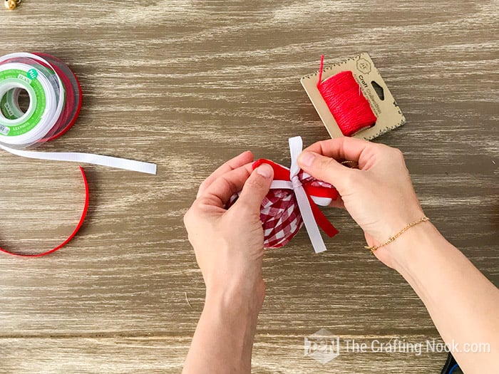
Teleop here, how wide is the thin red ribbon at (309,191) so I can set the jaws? about 1.1 cm
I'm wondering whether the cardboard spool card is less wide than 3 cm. no
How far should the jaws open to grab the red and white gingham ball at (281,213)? about 6.9 cm
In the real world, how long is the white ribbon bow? about 9.6 cm
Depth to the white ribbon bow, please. about 45.9 cm
